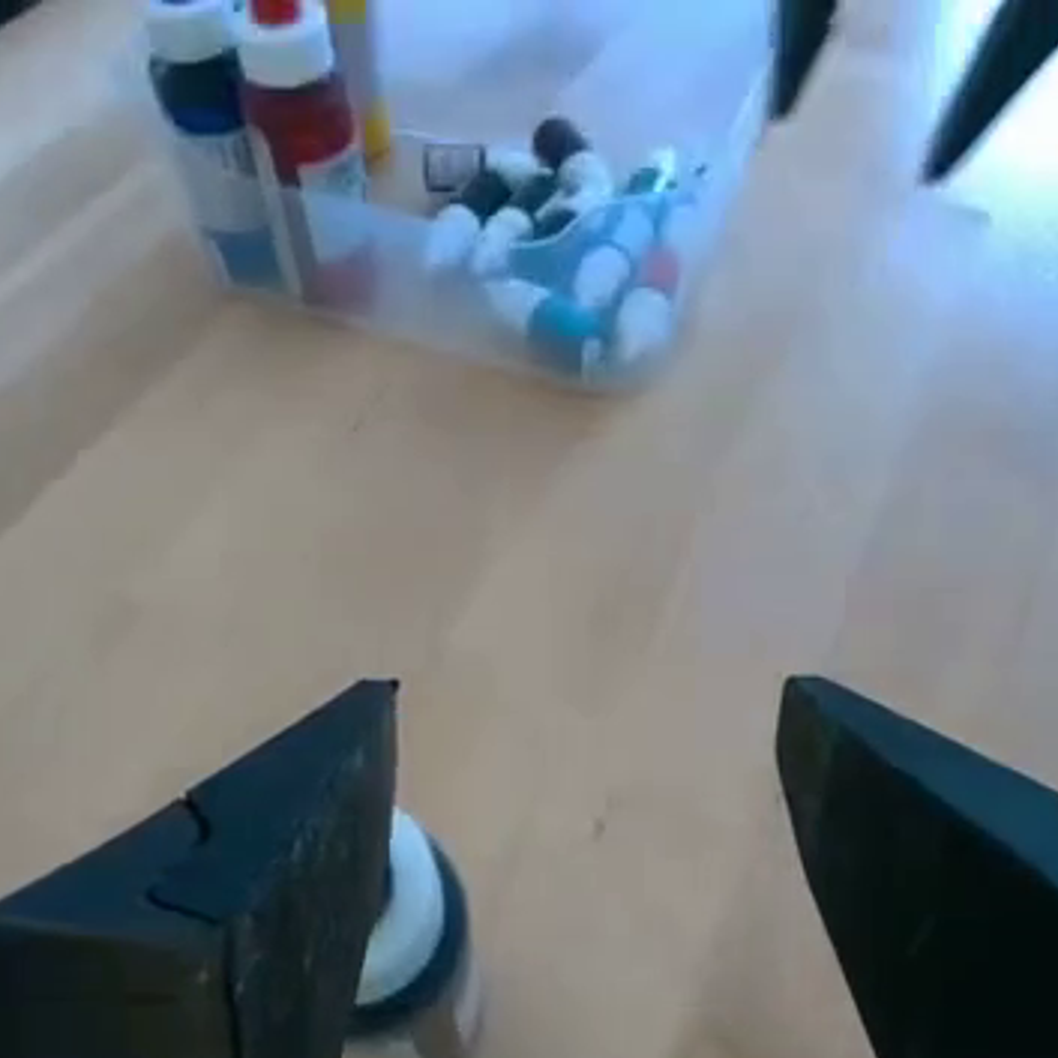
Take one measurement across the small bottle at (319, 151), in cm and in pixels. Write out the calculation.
True span ≈ 3.2 cm
Opposite edges: (260, 163), (357, 144)
Apparent span = sqrt((357 - 260)^2 + (163 - 144)^2) = 99 px
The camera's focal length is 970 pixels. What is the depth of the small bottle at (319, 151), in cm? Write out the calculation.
Depth = focal length * true span / apparent span = 970 * 3.2 / 99 = 31.4 cm
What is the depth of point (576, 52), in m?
0.50
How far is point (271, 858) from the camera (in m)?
0.07
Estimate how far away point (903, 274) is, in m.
0.39
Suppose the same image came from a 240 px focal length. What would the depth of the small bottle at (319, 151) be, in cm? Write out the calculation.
Depth = focal length * true span / apparent span = 240 * 3.2 / 99 = 7.8 cm
